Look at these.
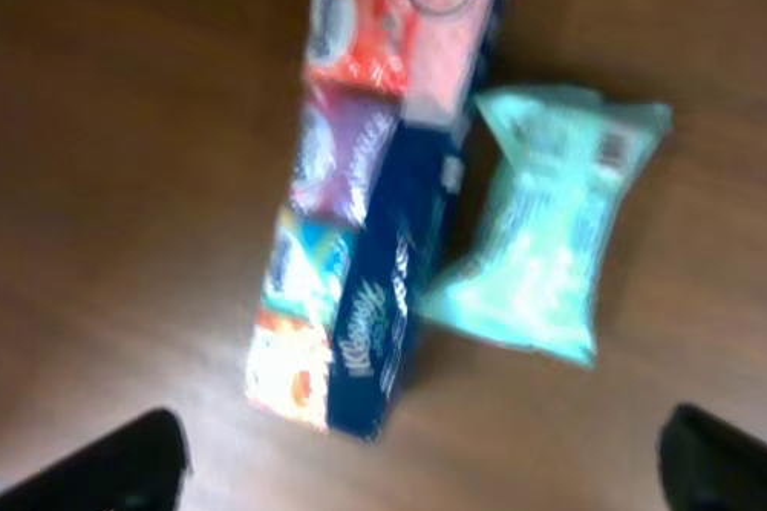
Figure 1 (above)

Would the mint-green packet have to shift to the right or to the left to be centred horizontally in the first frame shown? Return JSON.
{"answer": "left"}
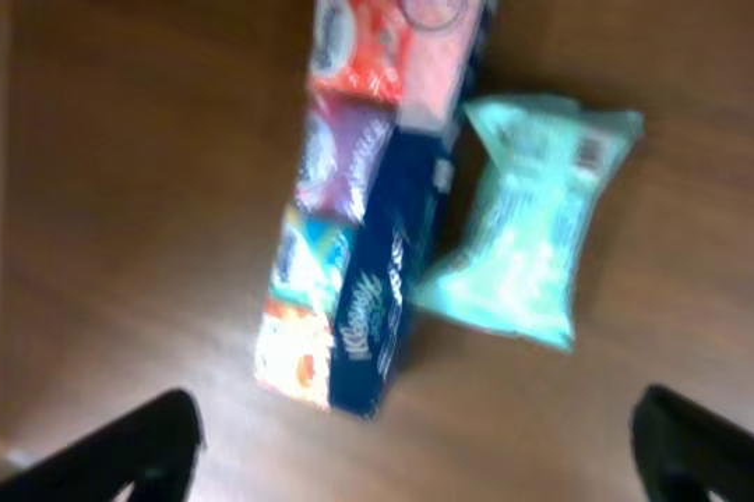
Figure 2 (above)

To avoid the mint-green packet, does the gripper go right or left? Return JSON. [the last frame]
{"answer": "left"}
